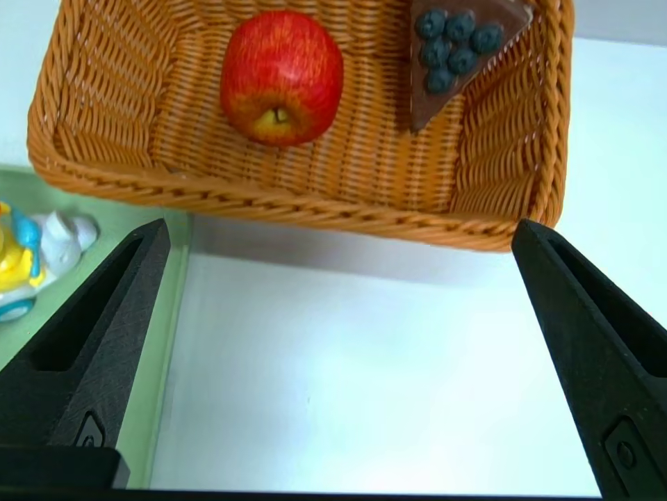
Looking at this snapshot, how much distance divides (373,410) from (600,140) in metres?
0.269

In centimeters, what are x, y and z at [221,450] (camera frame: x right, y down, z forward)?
(-7.4, 13.1, 28.9)

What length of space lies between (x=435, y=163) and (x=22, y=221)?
0.272 metres

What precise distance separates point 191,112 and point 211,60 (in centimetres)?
4.5

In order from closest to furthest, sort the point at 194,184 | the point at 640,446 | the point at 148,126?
the point at 640,446
the point at 194,184
the point at 148,126

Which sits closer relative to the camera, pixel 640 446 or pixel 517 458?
pixel 640 446

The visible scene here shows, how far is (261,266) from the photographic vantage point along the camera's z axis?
0.319m

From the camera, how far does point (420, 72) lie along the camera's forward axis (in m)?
0.279

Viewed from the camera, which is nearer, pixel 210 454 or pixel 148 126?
pixel 210 454

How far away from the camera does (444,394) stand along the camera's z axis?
1.010 ft

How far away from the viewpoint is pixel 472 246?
24.1 centimetres

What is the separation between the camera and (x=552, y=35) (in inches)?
10.50

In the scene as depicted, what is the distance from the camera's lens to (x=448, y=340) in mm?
316

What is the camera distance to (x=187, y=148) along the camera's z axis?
1.049ft

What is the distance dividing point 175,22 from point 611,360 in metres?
0.354

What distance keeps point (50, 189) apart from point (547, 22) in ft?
1.143

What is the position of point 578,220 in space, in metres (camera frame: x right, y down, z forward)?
(0.180, -0.022, 0.345)

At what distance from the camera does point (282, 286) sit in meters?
0.317

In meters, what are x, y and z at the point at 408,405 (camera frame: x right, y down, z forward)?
(0.050, 0.103, 0.304)

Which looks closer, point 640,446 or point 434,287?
point 640,446

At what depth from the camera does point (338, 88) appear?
27.5 centimetres

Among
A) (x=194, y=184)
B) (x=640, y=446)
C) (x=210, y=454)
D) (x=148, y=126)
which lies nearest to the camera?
(x=640, y=446)

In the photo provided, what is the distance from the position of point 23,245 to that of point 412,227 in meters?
0.225
